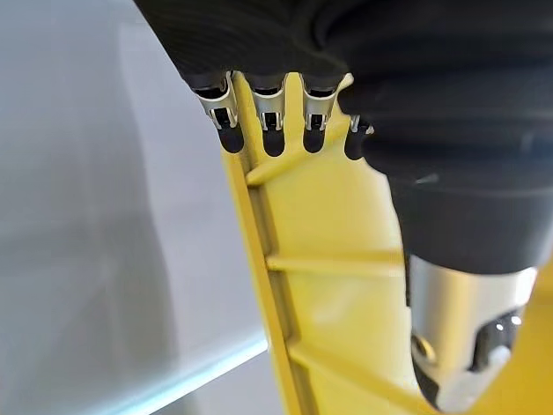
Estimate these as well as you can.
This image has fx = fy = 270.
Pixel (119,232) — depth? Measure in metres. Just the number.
0.61
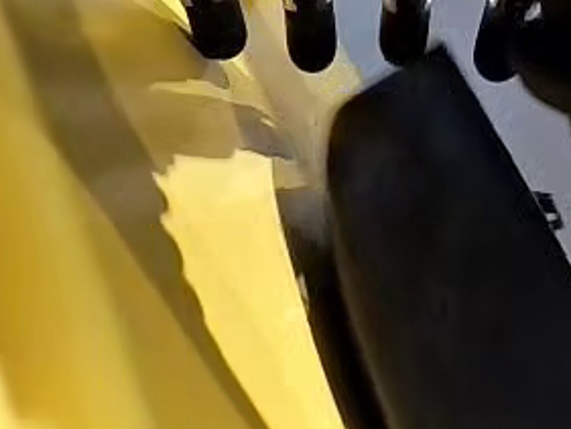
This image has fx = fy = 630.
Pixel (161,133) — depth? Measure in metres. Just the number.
0.14
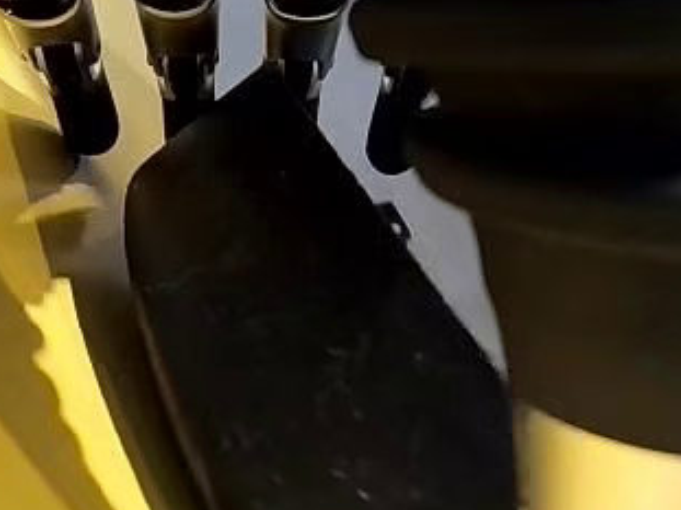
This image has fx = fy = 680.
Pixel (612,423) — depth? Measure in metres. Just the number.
0.07
